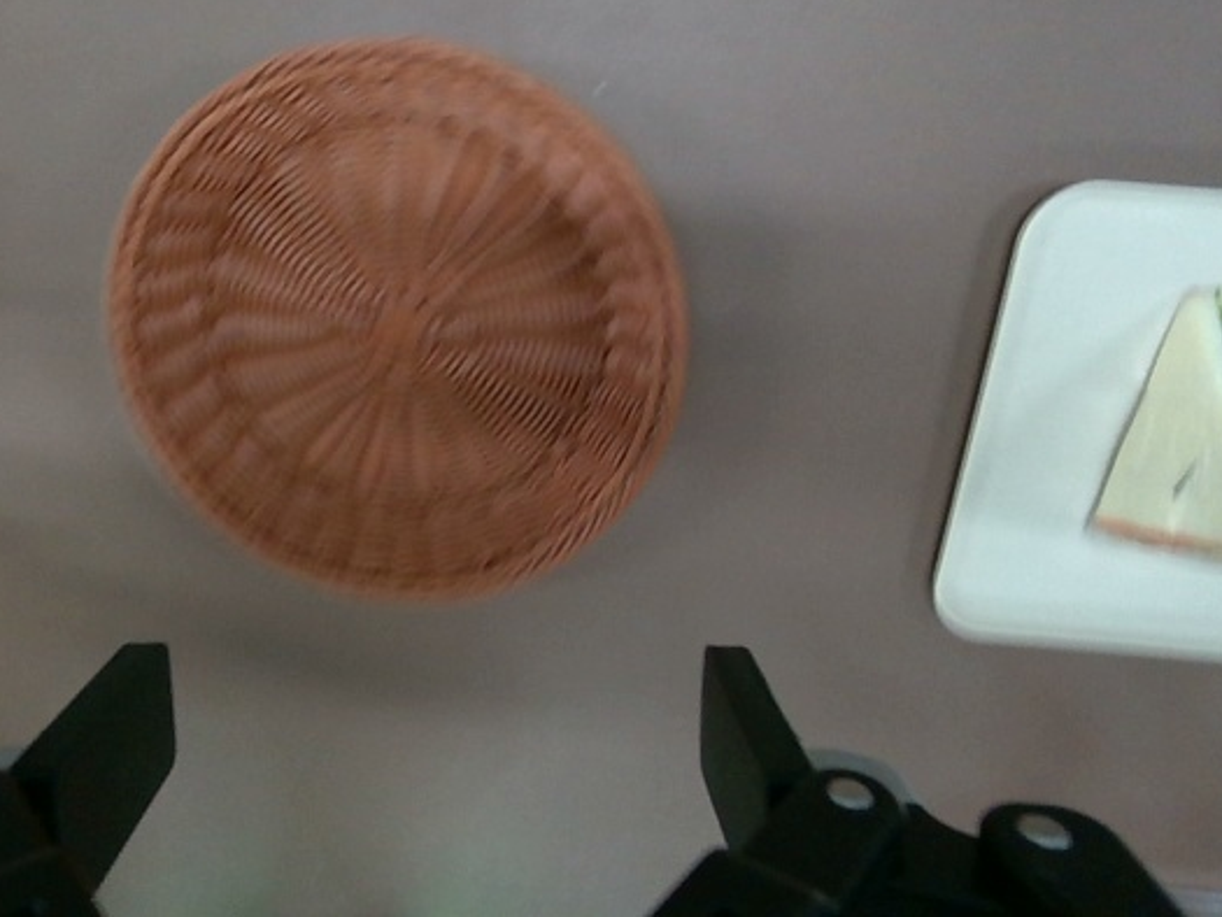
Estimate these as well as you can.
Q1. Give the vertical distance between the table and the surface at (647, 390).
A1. Approx. 51 mm

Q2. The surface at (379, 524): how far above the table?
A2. Approx. 24 mm

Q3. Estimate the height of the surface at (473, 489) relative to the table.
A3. Approx. 17 mm

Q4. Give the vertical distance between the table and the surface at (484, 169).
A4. Approx. 15 mm

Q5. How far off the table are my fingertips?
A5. Approx. 349 mm

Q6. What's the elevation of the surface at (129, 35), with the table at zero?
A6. Approx. 0 mm

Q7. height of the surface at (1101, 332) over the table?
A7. Approx. 0 mm

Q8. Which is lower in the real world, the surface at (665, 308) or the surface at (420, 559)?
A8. The surface at (420, 559)

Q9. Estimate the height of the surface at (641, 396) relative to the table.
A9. Approx. 48 mm

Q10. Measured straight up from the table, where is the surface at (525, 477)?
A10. Approx. 20 mm

